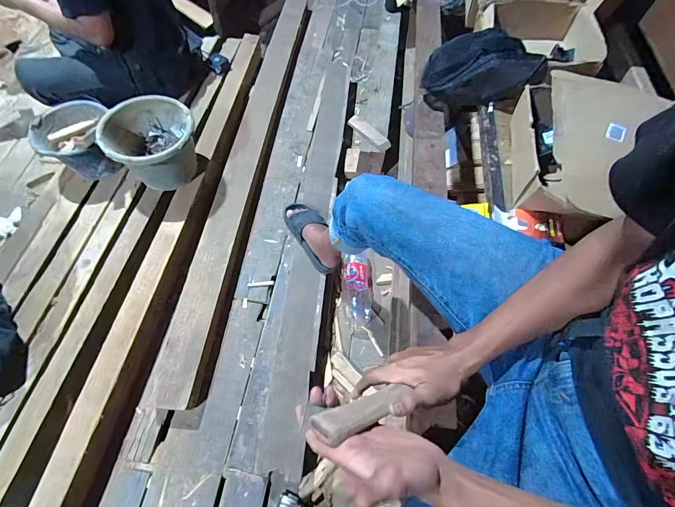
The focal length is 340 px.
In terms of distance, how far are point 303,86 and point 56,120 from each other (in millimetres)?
983

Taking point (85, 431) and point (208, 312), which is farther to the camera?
point (208, 312)

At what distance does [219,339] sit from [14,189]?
40.07 inches

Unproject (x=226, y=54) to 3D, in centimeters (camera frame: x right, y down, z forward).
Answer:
(-54.0, -97.1, 164.0)

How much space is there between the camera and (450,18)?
114.5cm

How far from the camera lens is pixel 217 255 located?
3.613ft

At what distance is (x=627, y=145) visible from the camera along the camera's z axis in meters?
0.636

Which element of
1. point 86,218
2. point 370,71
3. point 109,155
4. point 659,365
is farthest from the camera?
point 370,71

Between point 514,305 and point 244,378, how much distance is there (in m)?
0.811

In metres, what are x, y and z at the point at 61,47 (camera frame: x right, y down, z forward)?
(-1.109, -0.826, 1.351)

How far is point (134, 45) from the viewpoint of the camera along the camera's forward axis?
3.794ft

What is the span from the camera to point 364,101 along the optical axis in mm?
1576

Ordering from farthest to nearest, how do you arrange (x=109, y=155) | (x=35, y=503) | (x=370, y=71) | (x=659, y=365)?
(x=370, y=71), (x=109, y=155), (x=35, y=503), (x=659, y=365)

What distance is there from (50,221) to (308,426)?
1186 mm

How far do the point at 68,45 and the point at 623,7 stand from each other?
185.2cm

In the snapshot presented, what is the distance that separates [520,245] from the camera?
50.7 centimetres

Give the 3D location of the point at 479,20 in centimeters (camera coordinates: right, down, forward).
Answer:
(38.3, -63.0, 90.8)

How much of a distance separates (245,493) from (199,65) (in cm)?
149.7

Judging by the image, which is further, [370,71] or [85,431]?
[370,71]

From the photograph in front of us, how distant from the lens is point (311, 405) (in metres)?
0.405

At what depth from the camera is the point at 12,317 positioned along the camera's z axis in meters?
0.894

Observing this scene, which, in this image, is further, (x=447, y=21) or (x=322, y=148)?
(x=322, y=148)

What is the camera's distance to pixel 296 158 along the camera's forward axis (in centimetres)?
140.1
